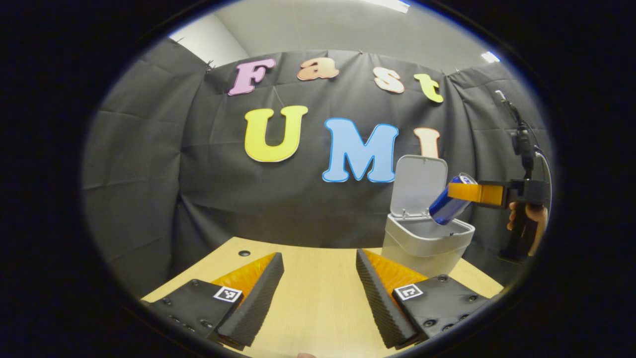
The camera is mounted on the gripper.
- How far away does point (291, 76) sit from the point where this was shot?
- 78.7 cm.
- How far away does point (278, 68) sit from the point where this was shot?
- 79.1 cm.
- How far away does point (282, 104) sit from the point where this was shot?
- 78.4 cm.
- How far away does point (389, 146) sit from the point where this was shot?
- 75.8 cm.
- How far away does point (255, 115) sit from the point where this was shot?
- 78.1 cm.
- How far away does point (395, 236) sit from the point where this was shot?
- 38.9 cm.
